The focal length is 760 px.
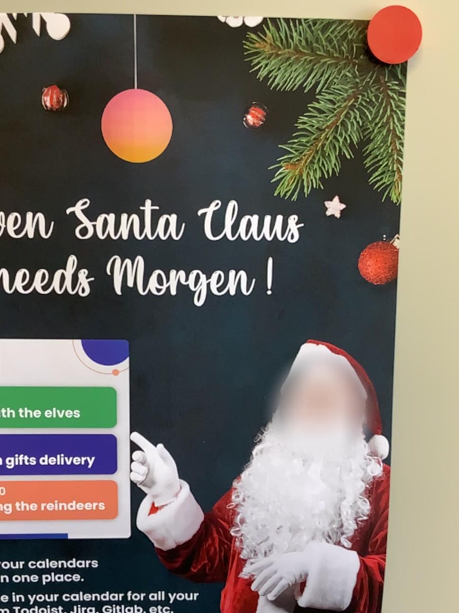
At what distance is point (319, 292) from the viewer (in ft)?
1.43

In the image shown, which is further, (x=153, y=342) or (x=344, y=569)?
(x=344, y=569)

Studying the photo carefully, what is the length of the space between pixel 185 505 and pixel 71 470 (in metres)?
0.07

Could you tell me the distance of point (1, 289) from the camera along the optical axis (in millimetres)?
430

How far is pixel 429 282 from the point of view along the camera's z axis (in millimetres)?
442

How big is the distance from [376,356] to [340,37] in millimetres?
180

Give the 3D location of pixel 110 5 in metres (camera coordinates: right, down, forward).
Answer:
(-0.06, -0.16, 0.41)

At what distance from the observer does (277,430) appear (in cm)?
45

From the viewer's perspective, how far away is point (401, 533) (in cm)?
47

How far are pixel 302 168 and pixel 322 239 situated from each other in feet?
0.14

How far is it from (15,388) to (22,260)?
7cm

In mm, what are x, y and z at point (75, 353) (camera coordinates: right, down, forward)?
(-88, 27, 431)

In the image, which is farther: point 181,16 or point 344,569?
point 344,569

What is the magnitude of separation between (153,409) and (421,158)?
21cm

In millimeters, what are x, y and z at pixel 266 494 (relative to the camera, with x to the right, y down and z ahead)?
(22, 112, 449)

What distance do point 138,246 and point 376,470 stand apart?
7.6 inches

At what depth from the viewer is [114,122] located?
0.42 meters

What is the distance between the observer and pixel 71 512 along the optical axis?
444mm

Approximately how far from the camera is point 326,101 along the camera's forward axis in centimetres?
42

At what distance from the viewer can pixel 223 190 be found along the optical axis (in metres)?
0.43
